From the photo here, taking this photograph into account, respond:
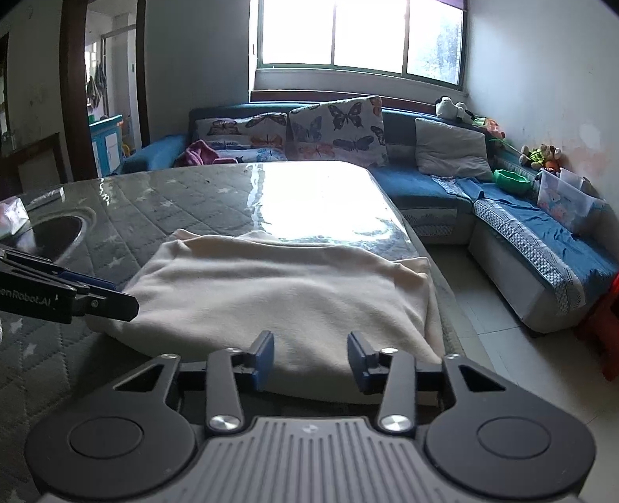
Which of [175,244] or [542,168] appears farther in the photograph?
[542,168]

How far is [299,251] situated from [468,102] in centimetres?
301.8

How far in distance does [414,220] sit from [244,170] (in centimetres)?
111.0

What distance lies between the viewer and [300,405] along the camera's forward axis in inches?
6.56

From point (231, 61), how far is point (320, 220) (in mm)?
1880

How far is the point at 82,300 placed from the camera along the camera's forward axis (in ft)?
0.41

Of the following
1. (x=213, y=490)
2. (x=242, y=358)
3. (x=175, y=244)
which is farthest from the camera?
(x=175, y=244)

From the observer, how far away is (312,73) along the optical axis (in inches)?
87.83

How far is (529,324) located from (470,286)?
38.8cm

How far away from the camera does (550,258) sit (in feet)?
3.03

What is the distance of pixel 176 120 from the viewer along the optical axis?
1.80 meters

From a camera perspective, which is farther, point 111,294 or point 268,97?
point 268,97

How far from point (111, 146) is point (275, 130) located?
91.67 inches

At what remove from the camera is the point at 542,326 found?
0.96 meters

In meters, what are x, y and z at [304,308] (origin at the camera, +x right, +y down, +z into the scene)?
(-0.004, 0.041, 0.209)

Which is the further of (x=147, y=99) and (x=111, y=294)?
(x=147, y=99)

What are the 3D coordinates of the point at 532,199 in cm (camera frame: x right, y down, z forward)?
(142.5, -35.9, 145.0)

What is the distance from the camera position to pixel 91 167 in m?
2.02

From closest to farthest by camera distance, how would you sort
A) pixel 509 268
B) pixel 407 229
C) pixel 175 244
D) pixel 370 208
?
pixel 175 244 → pixel 407 229 → pixel 370 208 → pixel 509 268

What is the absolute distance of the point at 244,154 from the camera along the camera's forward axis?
1595mm

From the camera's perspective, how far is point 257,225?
1.201 feet

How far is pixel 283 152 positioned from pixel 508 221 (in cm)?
134.3

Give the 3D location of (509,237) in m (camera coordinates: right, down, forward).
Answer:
(0.943, -0.079, 1.147)
